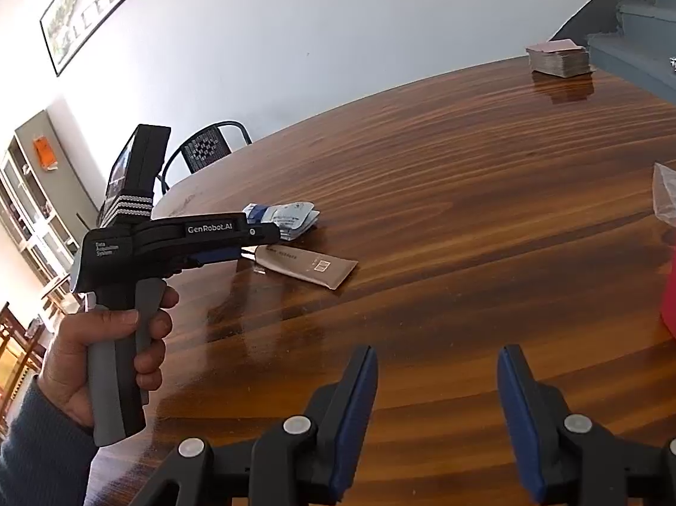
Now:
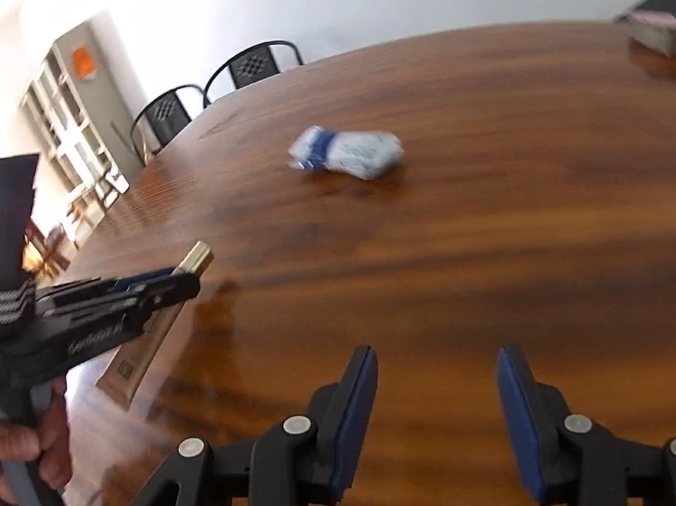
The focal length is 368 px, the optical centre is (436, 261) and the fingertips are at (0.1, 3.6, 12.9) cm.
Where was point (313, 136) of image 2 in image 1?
[250, 212]
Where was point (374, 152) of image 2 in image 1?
[294, 218]
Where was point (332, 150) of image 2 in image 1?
[265, 222]
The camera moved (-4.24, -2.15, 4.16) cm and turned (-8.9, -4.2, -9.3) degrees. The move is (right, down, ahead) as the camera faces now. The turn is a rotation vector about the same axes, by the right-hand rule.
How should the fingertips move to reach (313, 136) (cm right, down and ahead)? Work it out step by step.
Match in image 1: (250, 212)
Lens distortion: too large to triangulate
Depth ≈ 29.5 cm
Right of the camera ≈ -10.7 cm
Down from the camera ≈ -10.9 cm
From the fingertips = (right, down, depth) − fingertips = (-10.7, -10.9, 29.5) − (0.1, 3.6, 12.9) = (-10.8, -14.5, 16.6) cm
Between the fingers? no
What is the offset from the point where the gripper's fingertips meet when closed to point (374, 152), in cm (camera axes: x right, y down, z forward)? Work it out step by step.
Match in image 1: (294, 218)
Lens distortion: too large to triangulate
Depth ≈ 25.8 cm
Right of the camera ≈ -4.5 cm
Down from the camera ≈ -8.0 cm
From the fingertips = (right, down, depth) − fingertips = (-4.5, -8.0, 25.8) − (0.1, 3.6, 12.9) = (-4.6, -11.6, 12.9) cm
Between the fingers? no
